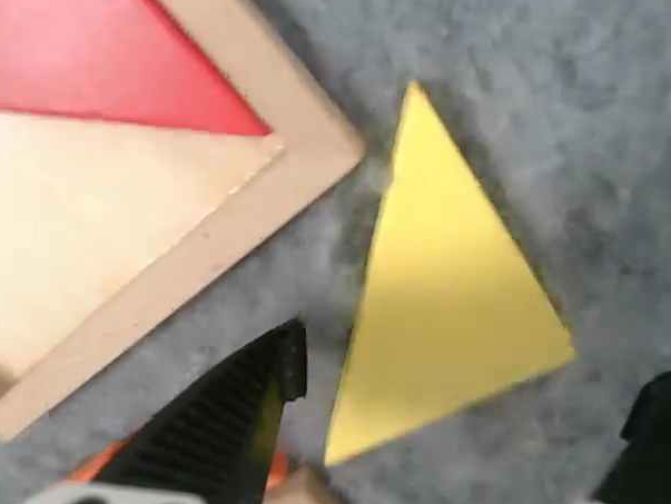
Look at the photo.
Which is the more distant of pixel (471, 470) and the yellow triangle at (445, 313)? Pixel (471, 470) is the more distant one.
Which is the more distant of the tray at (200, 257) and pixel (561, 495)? Pixel (561, 495) is the more distant one.
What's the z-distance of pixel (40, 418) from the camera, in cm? It's 13.8 cm away.
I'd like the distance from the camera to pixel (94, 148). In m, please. I'd estimate 0.100 m.
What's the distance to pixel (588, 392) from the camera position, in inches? I'd say 4.8 in.
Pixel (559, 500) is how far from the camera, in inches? The depth is 5.5 in.
